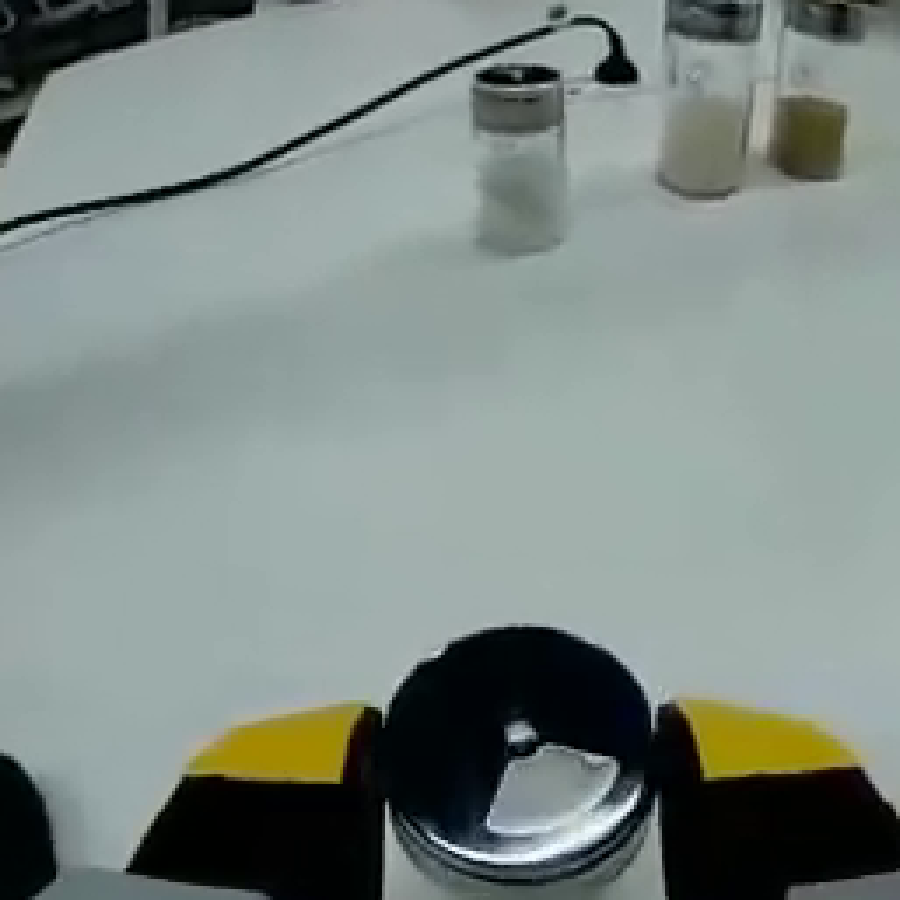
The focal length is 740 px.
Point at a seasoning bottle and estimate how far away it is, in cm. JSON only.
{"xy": [516, 96], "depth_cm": 32.4}
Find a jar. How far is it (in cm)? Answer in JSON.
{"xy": [709, 15], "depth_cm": 35.7}
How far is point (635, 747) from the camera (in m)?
0.102
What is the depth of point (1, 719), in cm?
17.7
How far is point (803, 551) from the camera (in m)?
0.233
